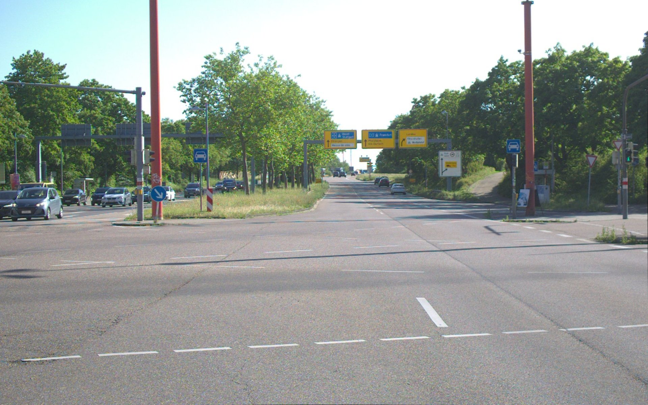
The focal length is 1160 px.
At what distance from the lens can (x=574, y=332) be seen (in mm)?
12239

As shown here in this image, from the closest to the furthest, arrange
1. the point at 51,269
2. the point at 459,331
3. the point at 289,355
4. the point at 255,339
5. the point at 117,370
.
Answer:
the point at 117,370
the point at 289,355
the point at 255,339
the point at 459,331
the point at 51,269

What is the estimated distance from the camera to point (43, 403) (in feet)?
27.2

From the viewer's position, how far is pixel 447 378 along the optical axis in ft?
30.8

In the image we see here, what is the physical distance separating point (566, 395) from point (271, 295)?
25.4 ft

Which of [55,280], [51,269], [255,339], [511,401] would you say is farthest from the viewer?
[51,269]

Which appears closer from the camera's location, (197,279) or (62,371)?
(62,371)

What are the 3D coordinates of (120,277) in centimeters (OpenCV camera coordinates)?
(-326, 127, 1879)

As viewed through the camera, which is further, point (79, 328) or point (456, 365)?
point (79, 328)

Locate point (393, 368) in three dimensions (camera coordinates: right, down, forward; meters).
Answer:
(0.61, 1.44, 9.87)

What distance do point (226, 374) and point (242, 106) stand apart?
6962cm

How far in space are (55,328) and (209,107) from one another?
5866 cm

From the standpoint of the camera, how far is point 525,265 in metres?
21.4

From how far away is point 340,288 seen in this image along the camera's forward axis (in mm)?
17096

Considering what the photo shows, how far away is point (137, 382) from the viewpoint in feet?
30.6

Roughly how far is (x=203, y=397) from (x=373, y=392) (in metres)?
1.30

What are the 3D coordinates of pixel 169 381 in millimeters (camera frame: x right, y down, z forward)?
(-1226, 1467, 9305)

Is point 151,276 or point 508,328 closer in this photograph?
point 508,328

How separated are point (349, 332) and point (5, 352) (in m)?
3.52

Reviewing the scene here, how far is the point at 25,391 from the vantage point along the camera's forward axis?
8.85 meters

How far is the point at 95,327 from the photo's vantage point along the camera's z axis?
12546mm

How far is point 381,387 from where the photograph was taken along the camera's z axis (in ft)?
29.2

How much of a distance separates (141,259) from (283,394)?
49.1ft
